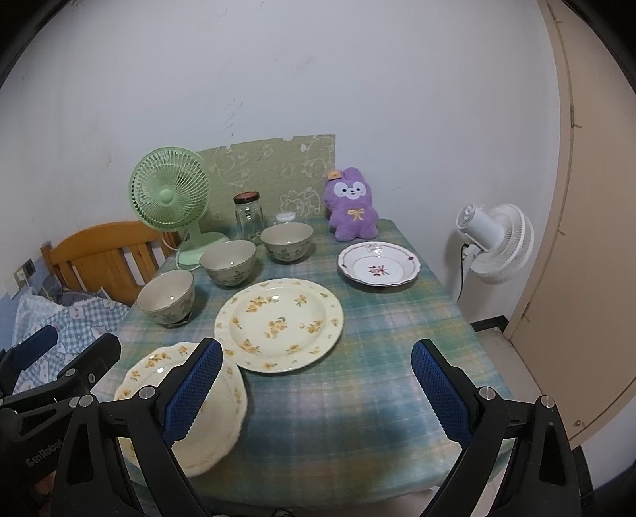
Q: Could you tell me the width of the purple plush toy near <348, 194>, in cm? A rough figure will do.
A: Roughly 12 cm
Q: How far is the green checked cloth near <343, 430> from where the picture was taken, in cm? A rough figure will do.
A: Roughly 25 cm
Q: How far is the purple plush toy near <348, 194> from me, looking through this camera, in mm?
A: Roughly 634 mm
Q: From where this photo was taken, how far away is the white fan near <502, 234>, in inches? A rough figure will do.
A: Roughly 24 in
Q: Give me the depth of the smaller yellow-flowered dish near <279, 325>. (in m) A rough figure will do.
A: Roughly 0.40 m
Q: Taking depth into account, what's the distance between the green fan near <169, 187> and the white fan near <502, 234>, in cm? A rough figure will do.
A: Roughly 93 cm
